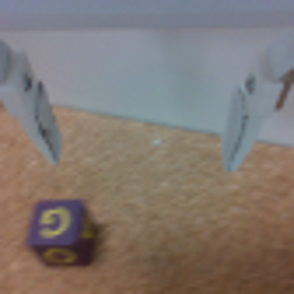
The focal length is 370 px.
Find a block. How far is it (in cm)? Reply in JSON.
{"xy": [61, 232], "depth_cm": 24.2}
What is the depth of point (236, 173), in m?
0.29
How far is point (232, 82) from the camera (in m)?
0.28
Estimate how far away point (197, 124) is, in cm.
32.6
